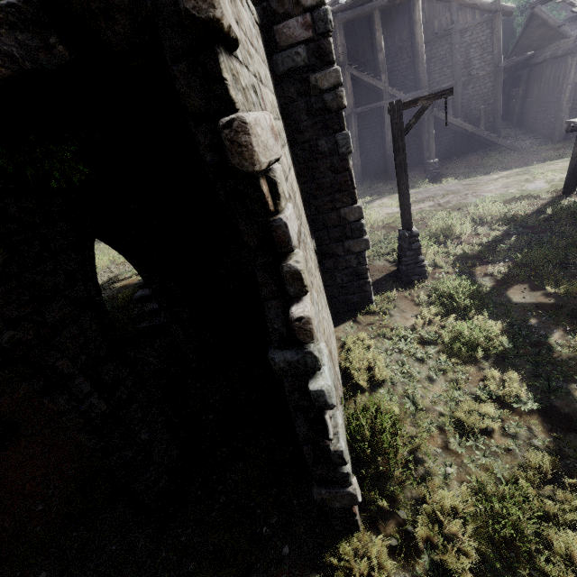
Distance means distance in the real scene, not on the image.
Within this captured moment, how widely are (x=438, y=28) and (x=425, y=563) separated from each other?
2661 centimetres

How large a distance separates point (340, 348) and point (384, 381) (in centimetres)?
140

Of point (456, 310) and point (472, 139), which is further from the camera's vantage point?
point (472, 139)

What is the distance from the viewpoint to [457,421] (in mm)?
5449

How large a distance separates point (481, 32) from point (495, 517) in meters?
26.2

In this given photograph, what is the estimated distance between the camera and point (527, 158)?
17.9 meters

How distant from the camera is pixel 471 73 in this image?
19156mm

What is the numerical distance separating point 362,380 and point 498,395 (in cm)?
257

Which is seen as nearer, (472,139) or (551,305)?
(551,305)

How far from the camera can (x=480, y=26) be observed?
18406 millimetres

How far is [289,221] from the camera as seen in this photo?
2.74m

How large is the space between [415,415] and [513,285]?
554 centimetres

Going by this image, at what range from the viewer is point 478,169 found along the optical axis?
18.4 meters

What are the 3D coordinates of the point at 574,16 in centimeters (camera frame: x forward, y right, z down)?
(1742, 1729, -1641)

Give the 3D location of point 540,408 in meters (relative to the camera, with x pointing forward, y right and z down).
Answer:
(5.30, 4.63, 2.21)

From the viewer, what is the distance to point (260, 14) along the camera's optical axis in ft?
17.9

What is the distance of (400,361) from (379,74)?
2172cm

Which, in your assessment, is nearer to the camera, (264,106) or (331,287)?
(264,106)

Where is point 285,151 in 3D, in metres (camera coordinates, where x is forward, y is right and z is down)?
(5.04, -0.06, -2.40)

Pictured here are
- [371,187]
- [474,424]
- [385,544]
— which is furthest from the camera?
[371,187]

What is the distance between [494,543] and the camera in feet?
13.0

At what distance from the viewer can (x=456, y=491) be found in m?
4.53

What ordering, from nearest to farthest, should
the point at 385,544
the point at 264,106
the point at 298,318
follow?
1. the point at 298,318
2. the point at 264,106
3. the point at 385,544
